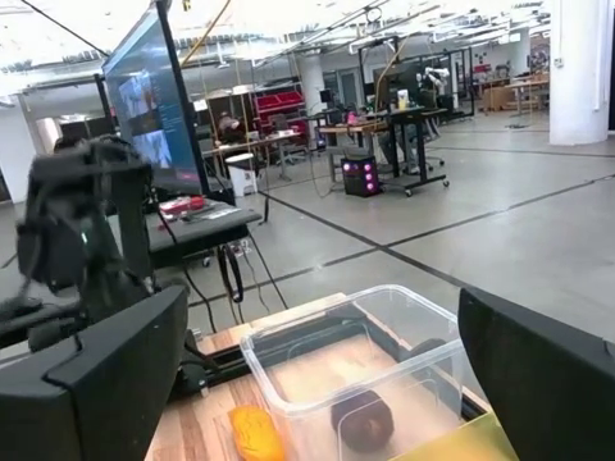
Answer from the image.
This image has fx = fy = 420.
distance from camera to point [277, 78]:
570 centimeters
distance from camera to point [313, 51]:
565 centimeters
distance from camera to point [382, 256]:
329 centimeters
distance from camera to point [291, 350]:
75 centimeters
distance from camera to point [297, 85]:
575 centimeters
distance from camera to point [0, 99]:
481 centimeters
